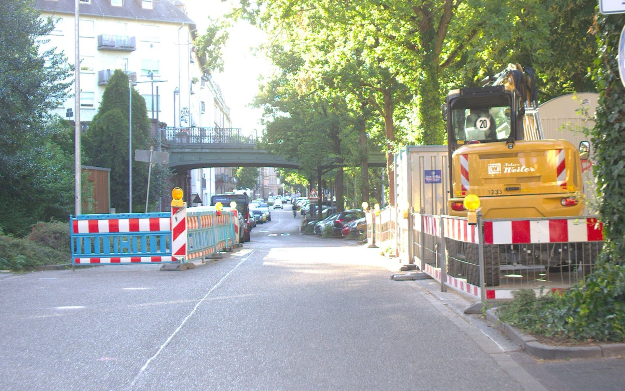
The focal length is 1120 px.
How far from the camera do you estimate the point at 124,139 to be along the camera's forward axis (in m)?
52.4

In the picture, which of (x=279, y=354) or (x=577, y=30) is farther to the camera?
(x=577, y=30)

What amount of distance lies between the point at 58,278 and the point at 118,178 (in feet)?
96.3

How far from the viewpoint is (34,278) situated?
1908 centimetres

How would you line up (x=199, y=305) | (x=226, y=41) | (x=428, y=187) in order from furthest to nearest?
(x=226, y=41), (x=428, y=187), (x=199, y=305)

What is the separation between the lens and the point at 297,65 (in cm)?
5048

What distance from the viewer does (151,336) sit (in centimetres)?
1094

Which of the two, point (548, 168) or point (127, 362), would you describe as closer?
point (127, 362)

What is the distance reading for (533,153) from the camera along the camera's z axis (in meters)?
15.3

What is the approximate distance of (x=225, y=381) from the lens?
8421 millimetres

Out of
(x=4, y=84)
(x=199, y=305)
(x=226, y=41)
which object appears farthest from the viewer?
(x=4, y=84)

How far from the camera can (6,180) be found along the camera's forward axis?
1289 inches

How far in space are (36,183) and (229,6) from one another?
1029cm

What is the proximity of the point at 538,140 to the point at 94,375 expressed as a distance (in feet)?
34.5

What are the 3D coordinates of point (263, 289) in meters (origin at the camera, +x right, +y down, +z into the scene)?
(-0.67, 1.39, 15.91)

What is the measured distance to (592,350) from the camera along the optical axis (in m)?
9.02

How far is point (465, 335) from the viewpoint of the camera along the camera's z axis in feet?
34.2

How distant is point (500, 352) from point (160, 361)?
2.89 meters

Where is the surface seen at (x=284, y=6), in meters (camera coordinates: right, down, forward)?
(-0.62, -4.36, 26.41)

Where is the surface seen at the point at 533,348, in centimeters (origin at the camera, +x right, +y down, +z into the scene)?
(186, 130, 931)

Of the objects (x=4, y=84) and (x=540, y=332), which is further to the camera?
(x=4, y=84)

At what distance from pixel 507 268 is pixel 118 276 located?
24.3 ft

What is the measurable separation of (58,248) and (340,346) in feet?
47.1
